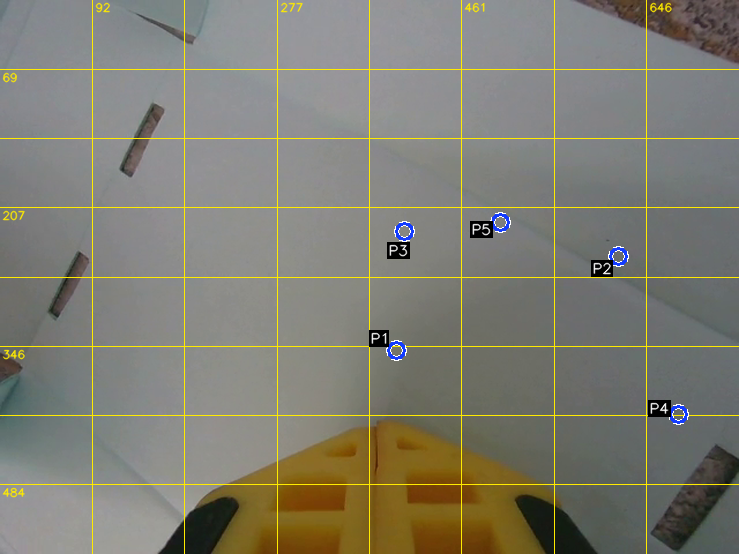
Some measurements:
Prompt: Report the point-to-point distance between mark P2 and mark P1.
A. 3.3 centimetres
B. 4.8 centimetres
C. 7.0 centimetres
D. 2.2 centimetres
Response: B

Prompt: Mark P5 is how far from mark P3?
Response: 2.0 centimetres

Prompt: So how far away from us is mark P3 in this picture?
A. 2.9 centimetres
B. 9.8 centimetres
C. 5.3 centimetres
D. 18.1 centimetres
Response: B

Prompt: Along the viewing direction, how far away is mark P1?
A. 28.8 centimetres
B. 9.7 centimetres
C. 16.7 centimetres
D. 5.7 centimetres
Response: B

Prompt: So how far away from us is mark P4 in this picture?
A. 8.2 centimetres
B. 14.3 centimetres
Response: A

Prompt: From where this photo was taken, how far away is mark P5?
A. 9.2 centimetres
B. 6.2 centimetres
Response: A

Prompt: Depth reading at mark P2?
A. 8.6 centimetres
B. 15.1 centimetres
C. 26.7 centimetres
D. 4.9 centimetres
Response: A

